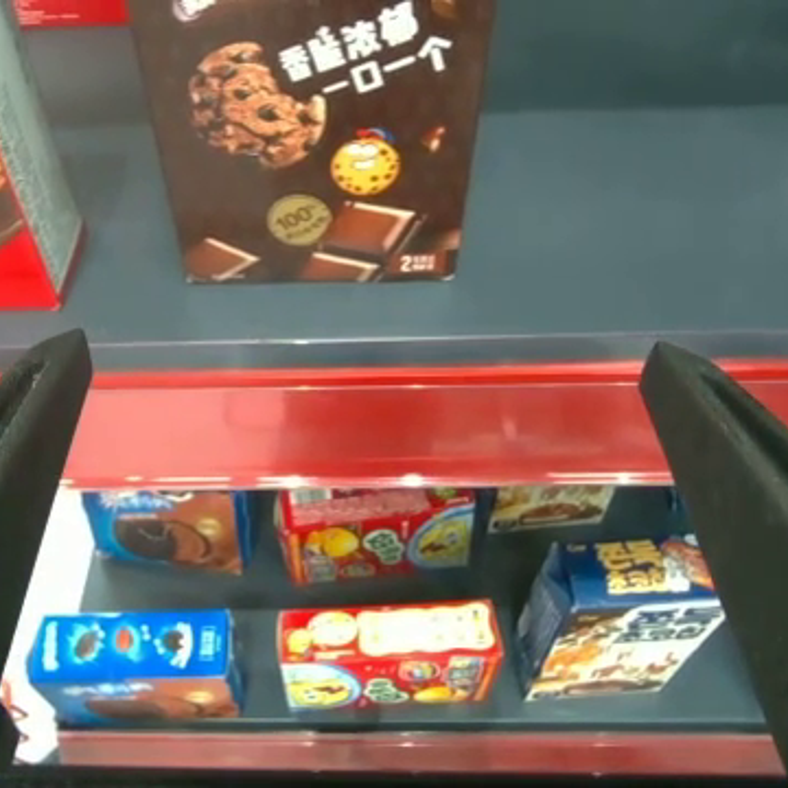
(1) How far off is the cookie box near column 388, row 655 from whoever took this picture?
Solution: about 48.1 centimeters
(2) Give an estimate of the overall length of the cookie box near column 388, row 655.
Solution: about 14.9 centimeters
